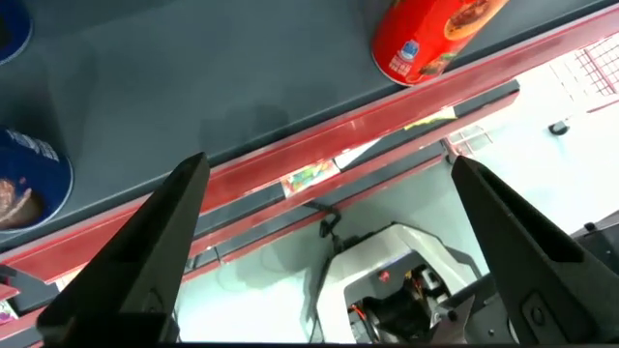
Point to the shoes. no shoes in view
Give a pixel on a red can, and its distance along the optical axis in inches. column 431, row 35, 8.0 inches
